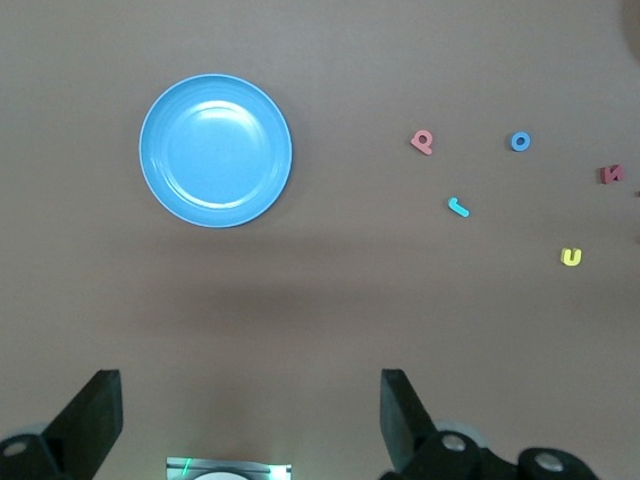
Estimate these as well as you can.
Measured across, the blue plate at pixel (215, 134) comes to 19.6cm.
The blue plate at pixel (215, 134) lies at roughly 58.4cm from the camera.
